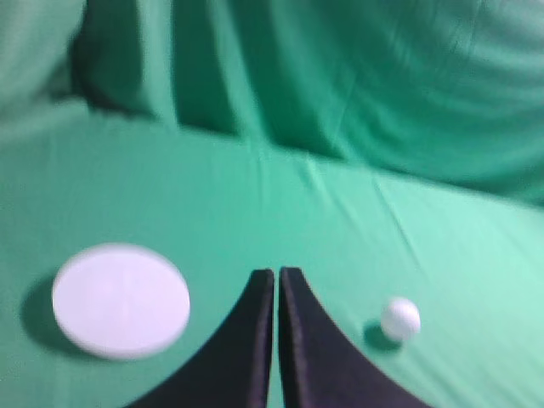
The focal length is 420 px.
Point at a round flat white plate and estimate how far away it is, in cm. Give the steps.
Pixel: (121, 299)
Edges: (53, 302), (189, 302)
Size in pixels = 189 − 53 = 136 px
Physical size ≈ 11.6 cm
Depth = focal length × physical size / size in pixels = 420 × 11.6 / 136 = 35.8 cm
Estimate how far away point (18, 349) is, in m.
0.320
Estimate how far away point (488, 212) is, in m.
0.785
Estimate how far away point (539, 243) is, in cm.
73.8
